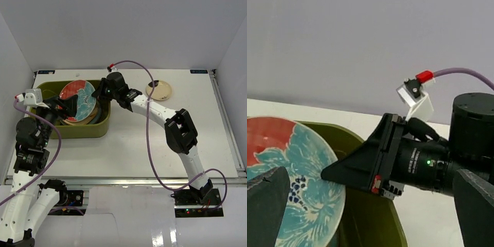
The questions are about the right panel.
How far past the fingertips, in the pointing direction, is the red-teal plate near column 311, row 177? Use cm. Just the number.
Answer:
13.3
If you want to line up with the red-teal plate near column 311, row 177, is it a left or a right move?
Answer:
left
